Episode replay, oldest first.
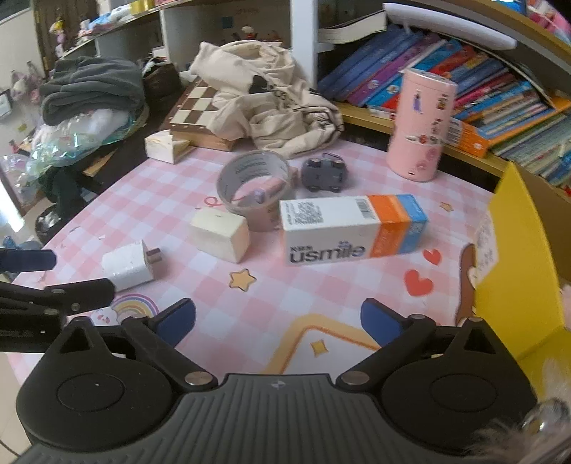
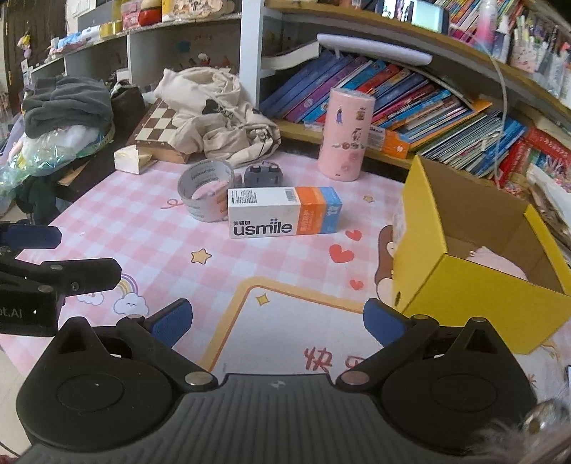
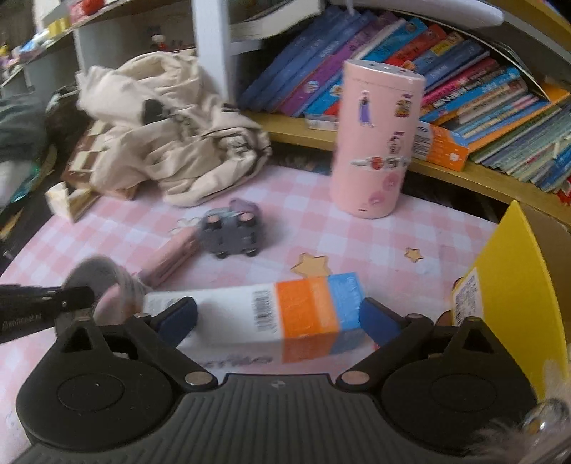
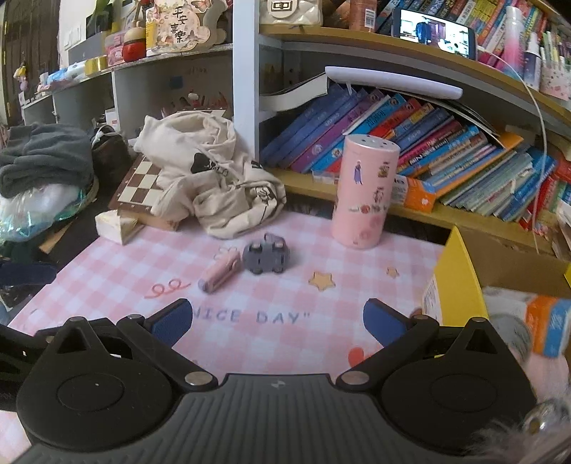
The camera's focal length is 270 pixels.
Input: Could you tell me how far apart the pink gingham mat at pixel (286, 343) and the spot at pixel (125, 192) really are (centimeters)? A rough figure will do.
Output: About 38cm.
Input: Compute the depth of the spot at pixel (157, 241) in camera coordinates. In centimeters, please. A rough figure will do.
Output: About 41cm.
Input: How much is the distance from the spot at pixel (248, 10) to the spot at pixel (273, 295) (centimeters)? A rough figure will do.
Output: About 43cm.
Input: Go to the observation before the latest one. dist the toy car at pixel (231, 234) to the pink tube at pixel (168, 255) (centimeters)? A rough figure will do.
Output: About 6cm.
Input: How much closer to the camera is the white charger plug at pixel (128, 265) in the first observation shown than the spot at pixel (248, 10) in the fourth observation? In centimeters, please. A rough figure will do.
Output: 7cm.
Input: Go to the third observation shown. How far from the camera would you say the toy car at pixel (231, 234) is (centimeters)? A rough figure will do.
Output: About 24cm.
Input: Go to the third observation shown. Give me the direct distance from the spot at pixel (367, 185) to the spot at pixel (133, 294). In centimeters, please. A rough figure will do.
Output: About 23cm.
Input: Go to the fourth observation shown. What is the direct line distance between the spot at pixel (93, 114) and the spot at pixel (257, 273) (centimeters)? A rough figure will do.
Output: About 99cm.
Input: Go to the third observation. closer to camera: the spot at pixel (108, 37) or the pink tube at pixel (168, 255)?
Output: The pink tube at pixel (168, 255).
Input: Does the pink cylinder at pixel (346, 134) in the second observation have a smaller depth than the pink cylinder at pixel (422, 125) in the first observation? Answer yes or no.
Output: No.
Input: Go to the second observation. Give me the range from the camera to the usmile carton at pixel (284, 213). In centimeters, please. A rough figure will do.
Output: About 33cm.
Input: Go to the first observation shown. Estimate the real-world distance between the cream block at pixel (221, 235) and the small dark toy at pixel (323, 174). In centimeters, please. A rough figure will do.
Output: About 16cm.
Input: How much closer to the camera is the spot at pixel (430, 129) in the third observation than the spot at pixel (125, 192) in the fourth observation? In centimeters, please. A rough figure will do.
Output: 13cm.
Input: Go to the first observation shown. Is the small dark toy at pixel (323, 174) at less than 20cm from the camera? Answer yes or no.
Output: No.
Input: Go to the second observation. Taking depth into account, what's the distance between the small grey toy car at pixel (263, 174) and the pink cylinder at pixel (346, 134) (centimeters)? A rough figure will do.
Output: About 16cm.
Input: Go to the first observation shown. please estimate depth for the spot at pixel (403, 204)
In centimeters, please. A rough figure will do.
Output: About 25cm.
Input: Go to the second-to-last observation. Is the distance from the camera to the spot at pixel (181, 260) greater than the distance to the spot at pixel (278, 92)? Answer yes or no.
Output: No.
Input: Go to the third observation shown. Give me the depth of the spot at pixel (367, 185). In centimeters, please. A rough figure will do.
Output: About 26cm.
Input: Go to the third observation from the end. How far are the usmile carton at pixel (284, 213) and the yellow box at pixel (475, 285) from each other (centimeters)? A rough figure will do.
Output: About 23cm.
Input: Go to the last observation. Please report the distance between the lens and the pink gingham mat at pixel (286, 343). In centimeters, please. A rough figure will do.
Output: About 27cm.
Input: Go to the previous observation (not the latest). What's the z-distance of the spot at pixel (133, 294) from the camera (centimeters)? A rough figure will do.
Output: About 16cm.
